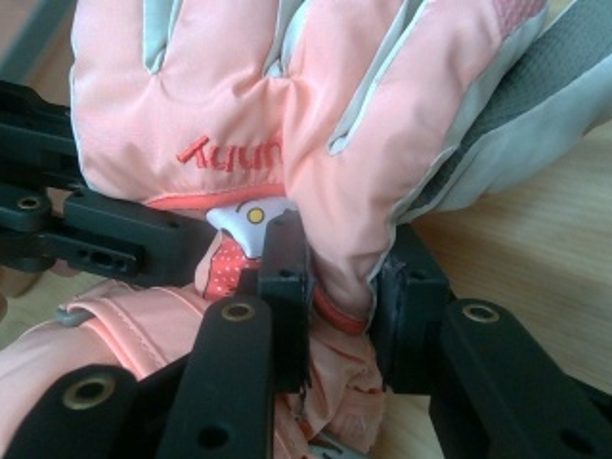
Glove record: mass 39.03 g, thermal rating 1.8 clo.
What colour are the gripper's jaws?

Black

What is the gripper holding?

The gripper is holding a padded glove.

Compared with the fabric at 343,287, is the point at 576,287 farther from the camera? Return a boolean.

True

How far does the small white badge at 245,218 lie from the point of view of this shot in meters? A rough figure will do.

Roughly 0.11 m.

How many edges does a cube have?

A cube has 12 edges.

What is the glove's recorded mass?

The glove's recorded mass is 39.03 g.

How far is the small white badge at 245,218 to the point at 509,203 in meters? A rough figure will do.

0.10 m or so.

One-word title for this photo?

Grasp

